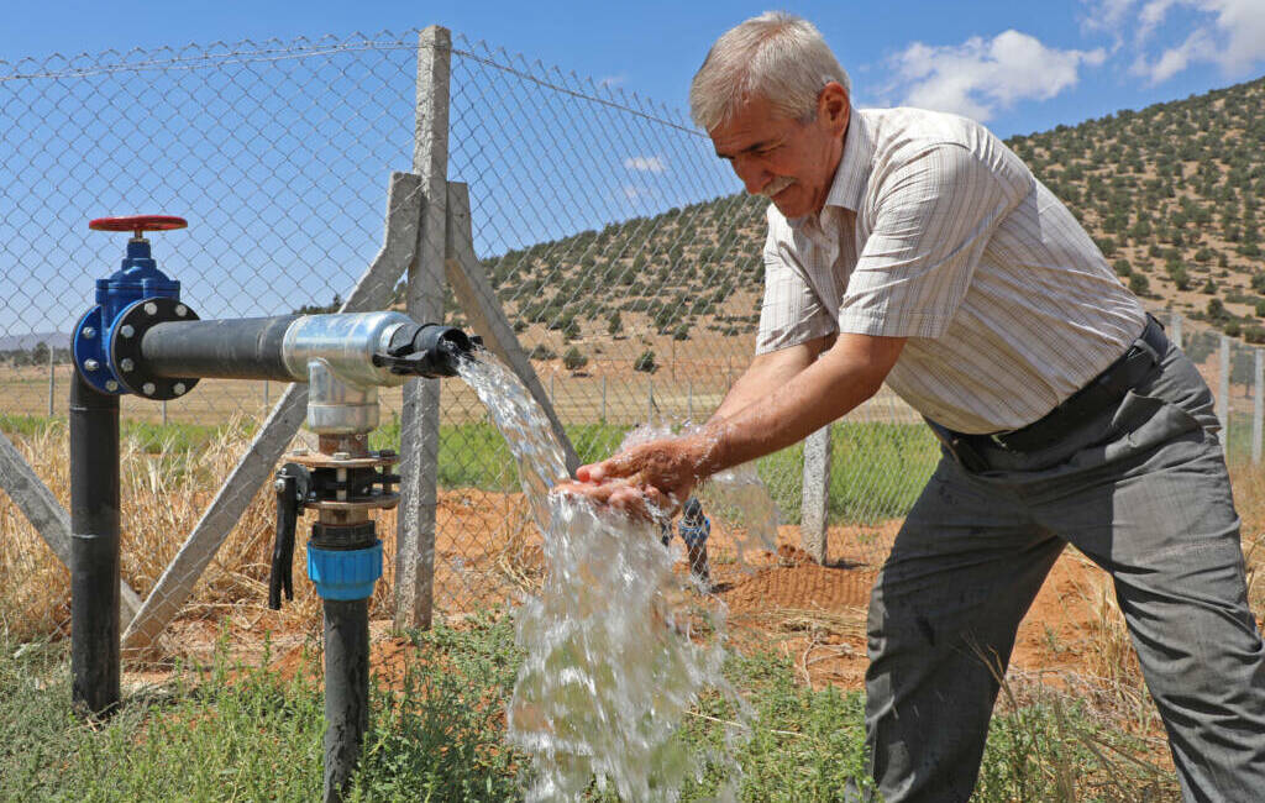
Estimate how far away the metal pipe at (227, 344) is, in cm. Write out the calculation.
Endpoints: (141, 348), (281, 348)
Real span ≈ 30.6 cm
Span in pixels = 281 − 141 = 140 px
Focal length ≈ 980 px
Distance from the camera = focal length × real span / span in pixels = 980 × 30.6 / 140 = 214.2 cm
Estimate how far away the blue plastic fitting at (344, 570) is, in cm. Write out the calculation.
Endpoints: (307, 570), (382, 570)
Real span ≈ 15.1 cm
Span in pixels = 382 − 307 = 75 px
Distance from the camera = focal length × real span / span in pixels = 980 × 15.1 / 75 = 197.3 cm
